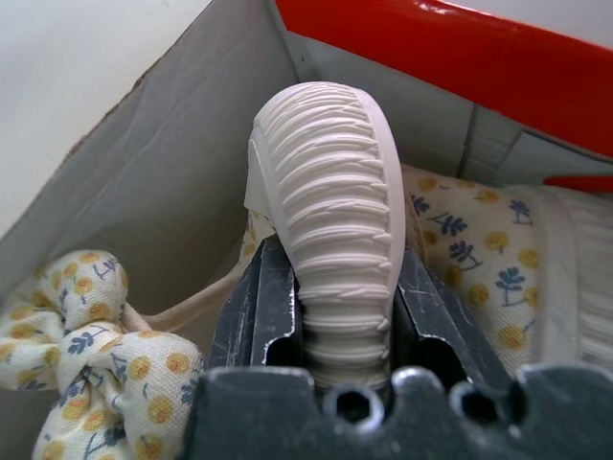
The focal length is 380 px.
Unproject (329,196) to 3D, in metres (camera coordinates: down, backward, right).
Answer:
(-0.005, -0.068, 0.005)

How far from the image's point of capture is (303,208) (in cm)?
6.9

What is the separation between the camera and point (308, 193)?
0.069 metres

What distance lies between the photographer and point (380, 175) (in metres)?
0.070

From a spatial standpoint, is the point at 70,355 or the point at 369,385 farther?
the point at 70,355

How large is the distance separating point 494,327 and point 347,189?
52 mm

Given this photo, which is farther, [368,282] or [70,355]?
[70,355]

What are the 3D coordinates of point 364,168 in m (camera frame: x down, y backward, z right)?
(-0.011, -0.069, 0.011)

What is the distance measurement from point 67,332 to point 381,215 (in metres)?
0.101

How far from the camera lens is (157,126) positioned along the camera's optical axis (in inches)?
6.20

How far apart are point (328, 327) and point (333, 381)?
11 millimetres

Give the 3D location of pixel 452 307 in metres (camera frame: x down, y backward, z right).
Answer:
(0.014, -0.064, 0.025)

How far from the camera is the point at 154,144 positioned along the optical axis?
0.159m

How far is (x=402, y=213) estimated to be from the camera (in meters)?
0.069

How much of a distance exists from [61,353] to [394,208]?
0.323 feet

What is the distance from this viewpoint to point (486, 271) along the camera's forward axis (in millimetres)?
95

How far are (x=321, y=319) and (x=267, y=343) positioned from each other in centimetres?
1.1

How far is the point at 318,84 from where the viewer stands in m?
0.084

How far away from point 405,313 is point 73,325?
10.0 cm

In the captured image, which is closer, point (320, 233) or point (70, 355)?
point (320, 233)

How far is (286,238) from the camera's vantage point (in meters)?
0.071
